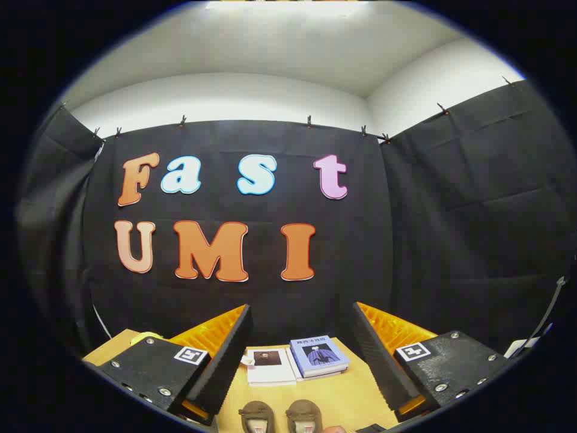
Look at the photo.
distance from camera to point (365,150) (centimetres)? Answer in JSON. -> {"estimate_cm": 111.7}
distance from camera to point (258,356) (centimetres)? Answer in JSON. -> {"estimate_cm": 56.7}
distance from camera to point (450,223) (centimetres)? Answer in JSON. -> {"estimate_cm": 71.8}
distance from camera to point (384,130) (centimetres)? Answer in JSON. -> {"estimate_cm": 147.2}
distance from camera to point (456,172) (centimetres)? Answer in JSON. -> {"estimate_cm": 70.5}
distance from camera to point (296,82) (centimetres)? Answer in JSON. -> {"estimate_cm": 155.8}
